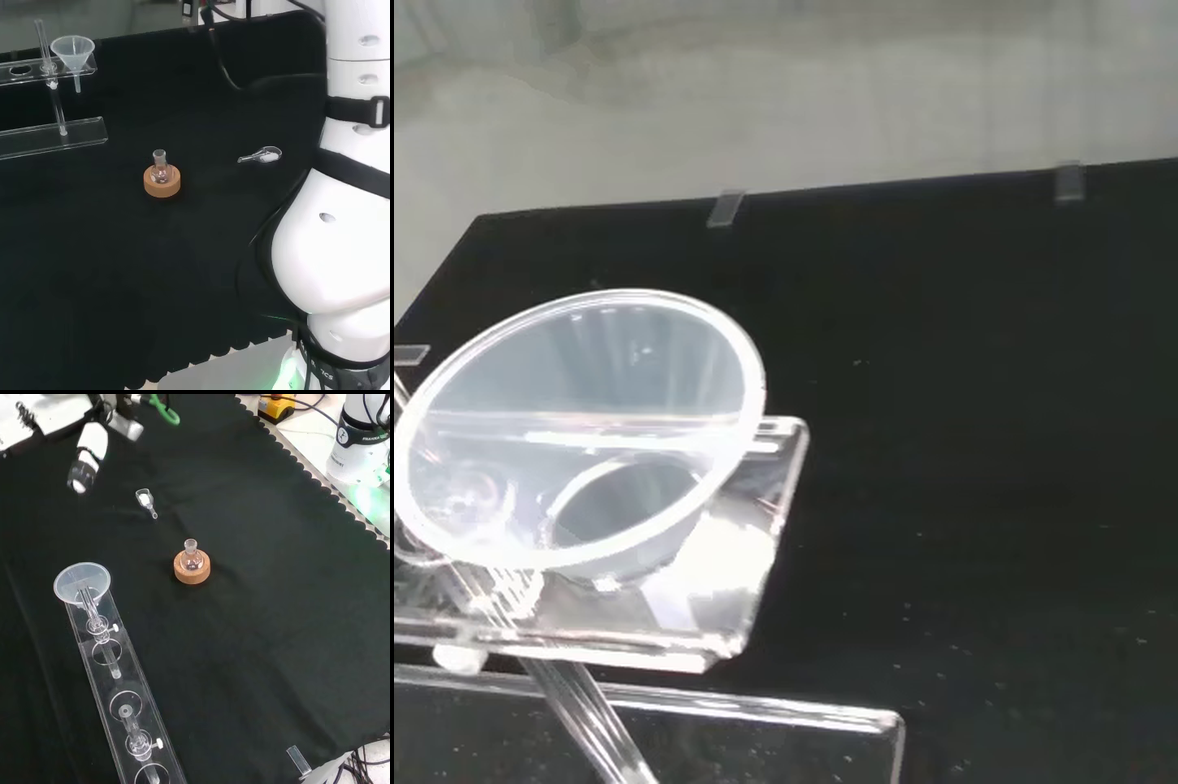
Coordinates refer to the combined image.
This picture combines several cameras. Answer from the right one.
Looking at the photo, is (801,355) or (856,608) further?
(801,355)

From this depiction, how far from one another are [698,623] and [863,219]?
1.627ft

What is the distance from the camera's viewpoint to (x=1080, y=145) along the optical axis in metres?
1.014

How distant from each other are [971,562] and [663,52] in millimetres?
735

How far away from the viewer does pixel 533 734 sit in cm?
44.1

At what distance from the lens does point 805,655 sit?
443mm

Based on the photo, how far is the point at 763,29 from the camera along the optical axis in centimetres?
99.3

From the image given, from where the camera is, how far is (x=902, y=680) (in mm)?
423

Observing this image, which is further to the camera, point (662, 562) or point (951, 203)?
point (951, 203)

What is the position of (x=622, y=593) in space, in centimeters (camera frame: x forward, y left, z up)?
(24.9, 4.1, -5.0)

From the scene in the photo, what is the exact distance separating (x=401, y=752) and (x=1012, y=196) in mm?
491

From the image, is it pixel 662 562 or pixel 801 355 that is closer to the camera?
pixel 662 562

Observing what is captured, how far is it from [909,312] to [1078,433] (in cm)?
14.5

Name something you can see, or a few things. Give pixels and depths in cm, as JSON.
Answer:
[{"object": "funnel", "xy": [582, 433], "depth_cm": 28.3}]

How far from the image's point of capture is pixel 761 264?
0.684 metres

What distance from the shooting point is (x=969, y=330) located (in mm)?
583

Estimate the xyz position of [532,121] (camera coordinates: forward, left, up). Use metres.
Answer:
(1.060, 0.265, 0.283)

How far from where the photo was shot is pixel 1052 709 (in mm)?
399
